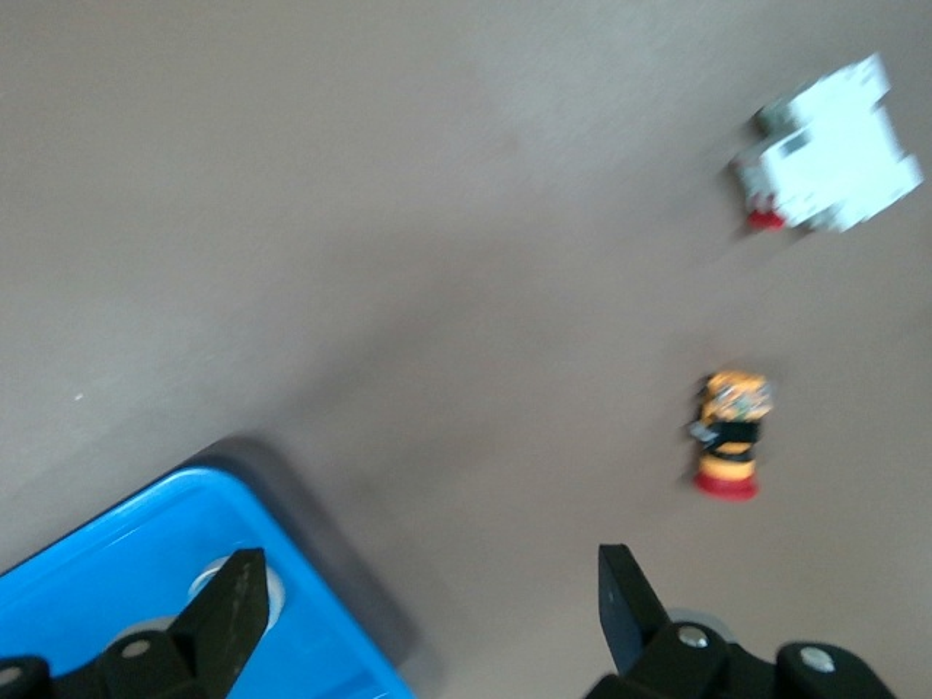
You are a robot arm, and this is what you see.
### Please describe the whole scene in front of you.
I'm looking down at a plain grey-brown surface, with the two black fingers of my gripper at the bottom of the view. A bright blue bin is at the lower left with something pale and round in it. On the right are a white blocky object with a bit of red and, below it, a small yellow-and-black striped figure with a red base.

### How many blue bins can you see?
One

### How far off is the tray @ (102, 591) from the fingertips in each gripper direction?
25.8cm to the left / 14.5cm down / 23.5cm forward

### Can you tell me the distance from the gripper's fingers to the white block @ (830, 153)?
29.0cm

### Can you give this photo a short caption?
Gripper above a bin and small objects

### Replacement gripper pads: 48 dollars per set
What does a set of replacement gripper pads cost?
48 dollars

